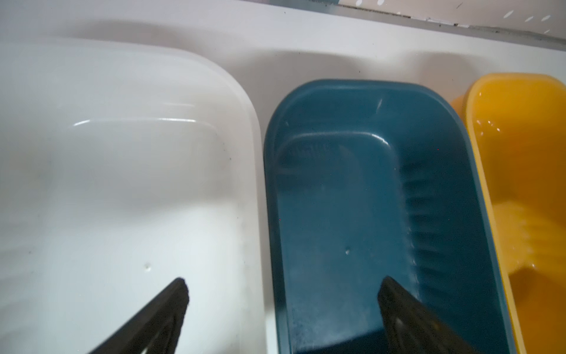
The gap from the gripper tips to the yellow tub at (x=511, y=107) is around 31.6 cm.
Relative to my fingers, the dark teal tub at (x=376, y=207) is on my right.
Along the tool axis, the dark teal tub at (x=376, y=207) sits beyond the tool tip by 10.0 cm.
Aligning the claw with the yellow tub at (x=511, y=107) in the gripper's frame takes 26.4 cm right and 4.9 cm up.
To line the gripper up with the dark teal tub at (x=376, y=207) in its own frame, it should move 9.6 cm right and 2.9 cm down.
